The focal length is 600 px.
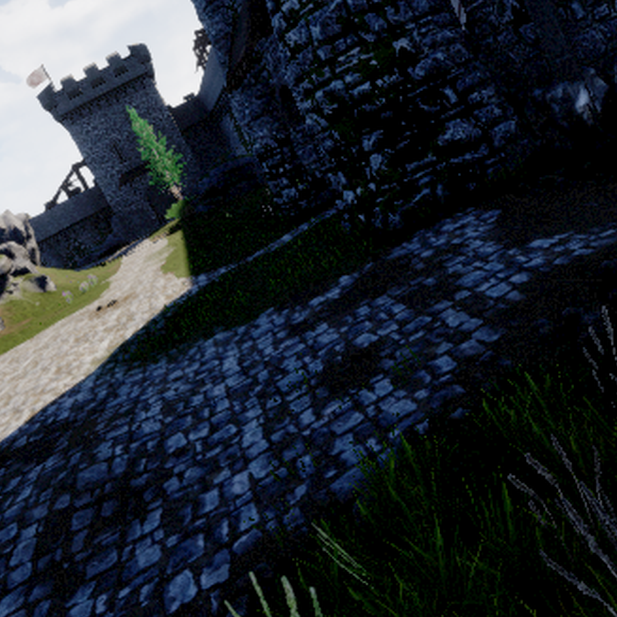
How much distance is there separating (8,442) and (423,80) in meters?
10.2

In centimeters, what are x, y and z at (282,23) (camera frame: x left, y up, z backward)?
(58, 610, -1227)

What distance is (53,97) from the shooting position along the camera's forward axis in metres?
56.3

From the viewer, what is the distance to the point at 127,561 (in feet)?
19.5

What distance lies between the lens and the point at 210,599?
4920 mm

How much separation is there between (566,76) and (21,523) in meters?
11.4

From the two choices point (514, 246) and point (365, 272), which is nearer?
point (514, 246)

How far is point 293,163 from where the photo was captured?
2011 centimetres

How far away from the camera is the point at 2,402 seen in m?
13.5

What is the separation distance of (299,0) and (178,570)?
10650mm

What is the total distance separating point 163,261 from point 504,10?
56.2 feet

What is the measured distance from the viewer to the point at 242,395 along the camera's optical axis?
27.4 ft

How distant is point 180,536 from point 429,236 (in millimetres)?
7105

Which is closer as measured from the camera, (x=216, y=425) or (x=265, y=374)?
(x=216, y=425)

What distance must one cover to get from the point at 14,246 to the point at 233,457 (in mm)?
30733

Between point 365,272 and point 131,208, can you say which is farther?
point 131,208

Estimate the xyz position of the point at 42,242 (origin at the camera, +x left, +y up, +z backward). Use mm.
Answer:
(28576, 7200, -62378)

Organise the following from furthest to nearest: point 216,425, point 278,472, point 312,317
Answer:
point 312,317
point 216,425
point 278,472

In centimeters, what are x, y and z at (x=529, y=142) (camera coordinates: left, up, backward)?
(-474, 365, -1311)

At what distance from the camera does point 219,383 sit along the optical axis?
30.0 ft

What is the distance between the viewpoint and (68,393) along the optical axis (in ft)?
38.6

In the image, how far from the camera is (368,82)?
11681mm

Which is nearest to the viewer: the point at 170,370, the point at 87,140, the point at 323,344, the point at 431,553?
the point at 431,553
